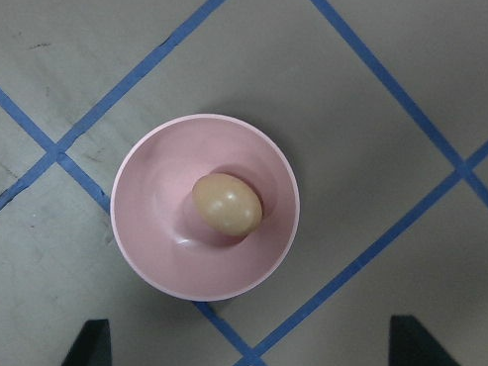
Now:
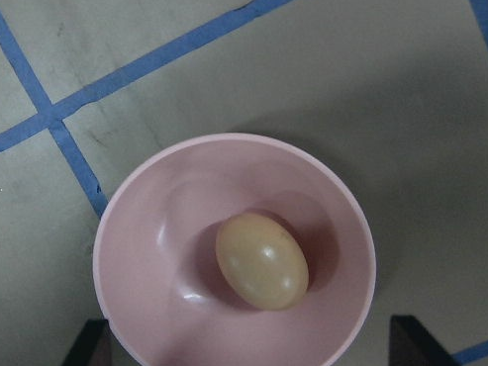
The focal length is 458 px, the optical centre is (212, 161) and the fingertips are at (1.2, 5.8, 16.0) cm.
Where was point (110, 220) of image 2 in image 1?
[116, 205]
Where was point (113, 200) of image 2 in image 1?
[113, 190]
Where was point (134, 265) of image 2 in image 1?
[141, 232]
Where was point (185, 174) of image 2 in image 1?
[159, 162]
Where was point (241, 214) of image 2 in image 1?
[204, 176]
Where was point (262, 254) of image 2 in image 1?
[227, 198]
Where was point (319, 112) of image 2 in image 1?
[236, 95]
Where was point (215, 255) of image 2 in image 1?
[197, 211]
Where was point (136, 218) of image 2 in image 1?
[133, 199]
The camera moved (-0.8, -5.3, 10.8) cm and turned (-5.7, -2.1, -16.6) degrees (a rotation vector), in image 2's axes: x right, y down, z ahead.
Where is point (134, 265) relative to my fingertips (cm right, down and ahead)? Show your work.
Match in image 1: (141, 232)
Lens distortion: small
Corrected for the turn = (141, 232) rotated by (5.7, 2.1, 16.6) degrees = (148, 166)
Parallax in y = 166 − 265 = -99 px
Pixels from centre = 166 − 161 = 5 px
Depth = (focal length × move down − pixels from centre × move ahead) ÷ parallax = (458 × (-5.3) − 5 × 10.8) ÷ (-99) = (-2427.4 − 54) ÷ (-99) = -2481.4 ÷ (-99) = 25.1 cm
Right of the camera = (x − centre x) × depth ÷ focal length = (134 − 212) × 25.1 ÷ 458 = -4.3 cm
Down from the camera = (y − centre y) × depth ÷ focal length = (265 − 161) × 25.1 ÷ 458 = 5.7 cm
Offset = (right, down, depth) − fingertips = (-4.3, 5.7, 25.1) − (1.2, 5.8, 16.0) = (-5.5, -0.1, 9.1) cm
Between the fingers? no
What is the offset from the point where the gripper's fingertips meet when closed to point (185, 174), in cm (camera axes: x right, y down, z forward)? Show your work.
Match in image 1: (159, 162)
Lens distortion: small
Corrected for the turn = (159, 162) rotated by (5.7, 2.1, 16.6) degrees = (184, 104)
Parallax in y = 104 − 174 = -70 px
Pixels from centre = 104 − 161 = -57 px
Depth = (focal length × move down − pixels from centre × move ahead) ÷ parallax = (458 × (-5.3) − (-57) × 10.8) ÷ (-70) = (-2427.4 − (-615.6)) ÷ (-70) = -1811.8 ÷ (-70) = 25.9 cm
Right of the camera = (x − centre x) × depth ÷ focal length = (185 − 212) × 25.9 ÷ 458 = -1.5 cm
Down from the camera = (y − centre y) × depth ÷ focal length = (174 − 161) × 25.9 ÷ 458 = 0.7 cm
Offset = (right, down, depth) − fingertips = (-1.5, 0.7, 25.9) − (1.2, 5.8, 16.0) = (-2.7, -5.1, 9.9) cm
Between the fingers? no
